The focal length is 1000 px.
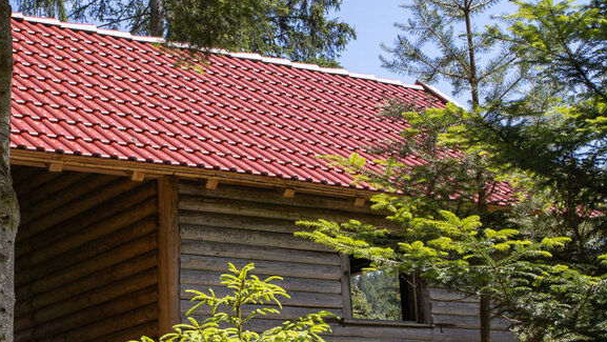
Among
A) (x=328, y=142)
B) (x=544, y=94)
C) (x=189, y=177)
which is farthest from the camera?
(x=328, y=142)

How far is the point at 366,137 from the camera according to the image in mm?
14696

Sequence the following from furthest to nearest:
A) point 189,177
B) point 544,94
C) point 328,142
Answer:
point 328,142
point 189,177
point 544,94

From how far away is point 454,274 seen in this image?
565 cm

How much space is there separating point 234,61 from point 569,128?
1082 centimetres

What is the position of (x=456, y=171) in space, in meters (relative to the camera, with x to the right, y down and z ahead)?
(1.01, 0.00, 6.80)

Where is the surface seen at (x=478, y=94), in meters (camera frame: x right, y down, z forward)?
(1.20, -0.53, 7.10)

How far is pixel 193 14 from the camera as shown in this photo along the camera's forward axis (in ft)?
30.2

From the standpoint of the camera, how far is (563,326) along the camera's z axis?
18.9ft

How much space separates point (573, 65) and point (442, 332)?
286 inches

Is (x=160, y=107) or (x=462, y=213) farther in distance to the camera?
(x=160, y=107)

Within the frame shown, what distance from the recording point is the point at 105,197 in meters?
12.0

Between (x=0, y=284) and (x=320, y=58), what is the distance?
20.6m

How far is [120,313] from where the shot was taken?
457 inches

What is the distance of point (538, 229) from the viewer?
6454 mm

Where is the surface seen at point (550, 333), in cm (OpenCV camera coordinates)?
(141, 93, 589)

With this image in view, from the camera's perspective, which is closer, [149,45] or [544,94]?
[544,94]

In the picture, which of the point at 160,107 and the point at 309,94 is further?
the point at 309,94

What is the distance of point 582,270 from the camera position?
6.11 meters

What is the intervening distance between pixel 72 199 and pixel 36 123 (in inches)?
86.1

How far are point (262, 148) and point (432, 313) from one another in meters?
3.20

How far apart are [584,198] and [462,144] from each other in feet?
2.75

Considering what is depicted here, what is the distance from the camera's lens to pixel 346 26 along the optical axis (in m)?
28.1
